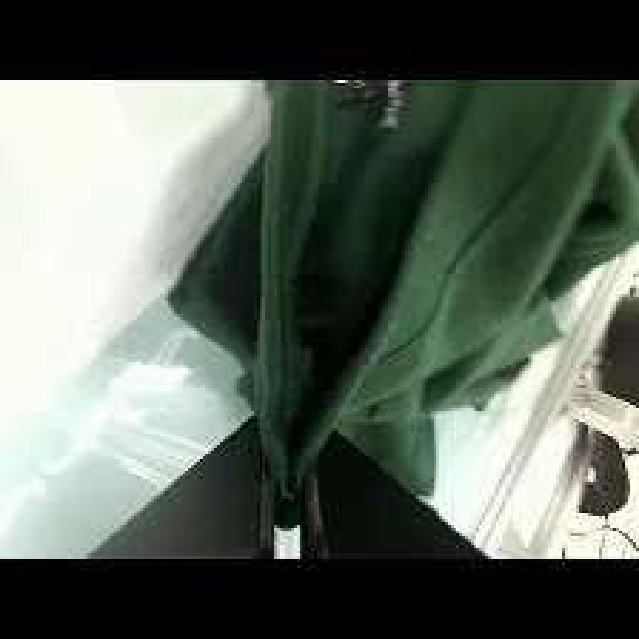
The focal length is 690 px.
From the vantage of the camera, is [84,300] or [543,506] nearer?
[84,300]

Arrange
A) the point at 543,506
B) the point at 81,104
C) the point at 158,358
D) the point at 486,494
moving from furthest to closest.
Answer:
the point at 543,506 > the point at 486,494 > the point at 158,358 > the point at 81,104

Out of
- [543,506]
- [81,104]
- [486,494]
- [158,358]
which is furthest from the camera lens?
[543,506]

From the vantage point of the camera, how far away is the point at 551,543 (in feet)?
1.986

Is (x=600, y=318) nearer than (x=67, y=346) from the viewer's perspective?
No

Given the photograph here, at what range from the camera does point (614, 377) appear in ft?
1.952

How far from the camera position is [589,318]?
59.6cm

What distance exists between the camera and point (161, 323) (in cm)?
22.0

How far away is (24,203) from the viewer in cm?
17.7

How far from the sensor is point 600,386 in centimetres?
59.1

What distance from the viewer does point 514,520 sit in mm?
518

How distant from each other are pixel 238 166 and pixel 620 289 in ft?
1.698

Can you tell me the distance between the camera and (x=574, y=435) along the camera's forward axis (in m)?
0.613

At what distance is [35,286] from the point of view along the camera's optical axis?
0.183m

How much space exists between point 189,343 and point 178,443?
0.034 meters

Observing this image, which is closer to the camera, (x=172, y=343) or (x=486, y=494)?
(x=172, y=343)

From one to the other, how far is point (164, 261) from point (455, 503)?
29.0 cm

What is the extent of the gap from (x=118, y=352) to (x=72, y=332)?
0.018 metres

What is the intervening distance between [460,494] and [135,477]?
274 millimetres

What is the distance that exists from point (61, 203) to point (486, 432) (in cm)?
34.6

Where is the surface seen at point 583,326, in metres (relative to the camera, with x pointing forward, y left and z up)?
(0.588, -0.245, 0.003)

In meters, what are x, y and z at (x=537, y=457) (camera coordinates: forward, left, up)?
(0.540, -0.189, -0.100)

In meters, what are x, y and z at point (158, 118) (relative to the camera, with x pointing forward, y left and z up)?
(0.205, 0.042, 0.064)
